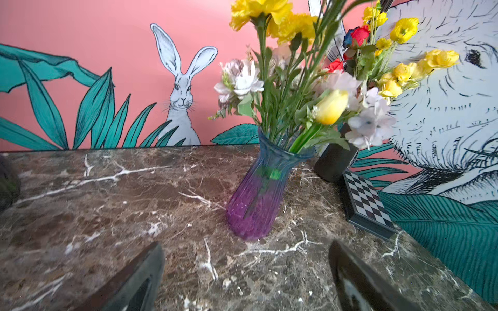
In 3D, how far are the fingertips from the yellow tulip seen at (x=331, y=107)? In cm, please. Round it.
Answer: 19 centimeters
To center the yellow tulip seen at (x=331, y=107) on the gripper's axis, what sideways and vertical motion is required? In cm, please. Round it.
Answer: 11 centimeters right, then 3 centimeters up
